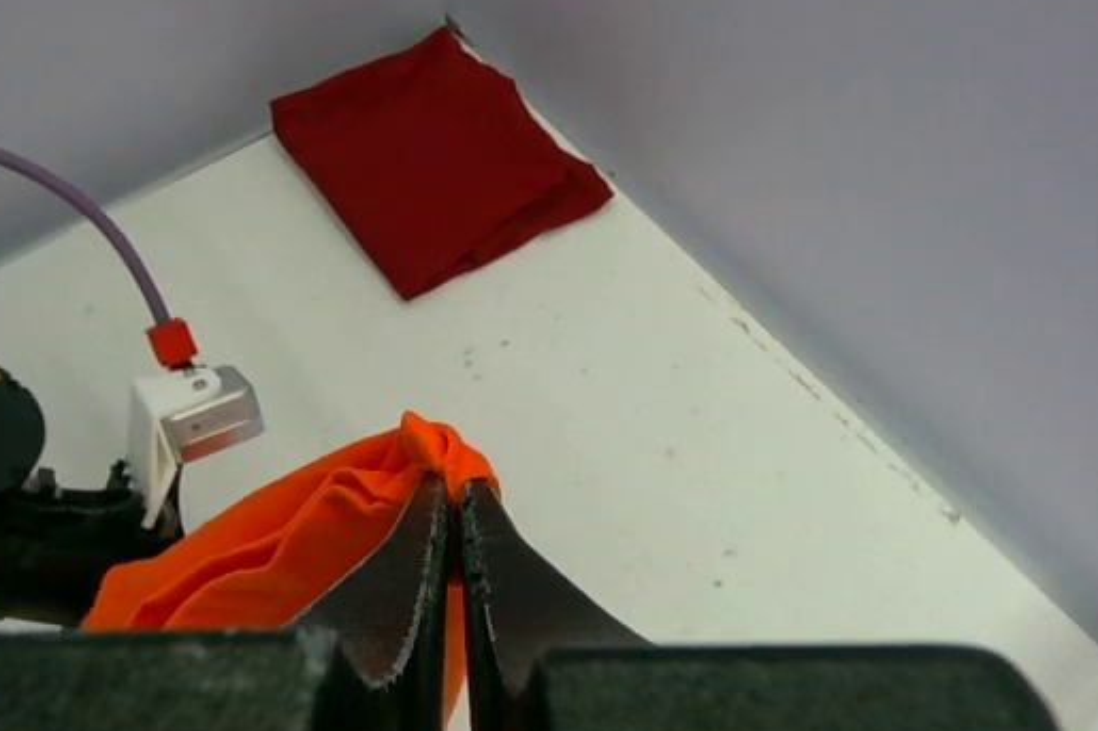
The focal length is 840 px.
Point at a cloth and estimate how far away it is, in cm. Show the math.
Pixel: (421, 143)
Endpoints: (367, 65), (511, 250)
Size in pixels = sqrt((511 - 367)**2 + (250 - 65)**2) = 234 px
Real size ~ 22.7 cm
Distance = focal length * real size / size in pixels = 840 * 22.7 / 234 = 81.5 cm
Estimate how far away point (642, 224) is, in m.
0.80
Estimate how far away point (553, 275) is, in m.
0.76
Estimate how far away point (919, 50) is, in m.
0.54
